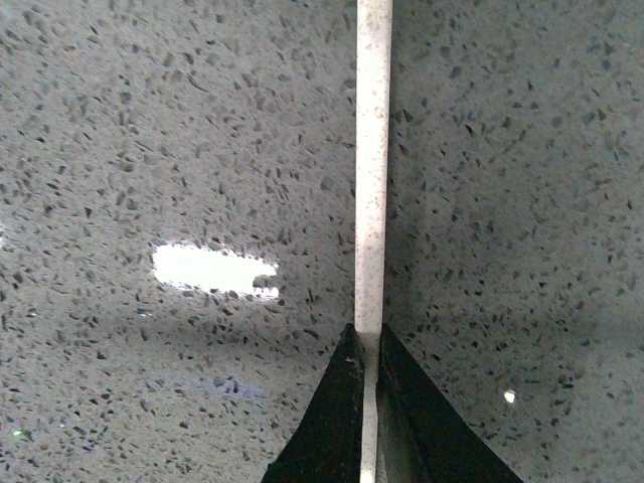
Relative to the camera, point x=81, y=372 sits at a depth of 4.3 inches.
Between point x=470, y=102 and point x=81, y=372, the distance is 4.8 inches.
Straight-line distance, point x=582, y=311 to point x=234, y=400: 3.7 inches.
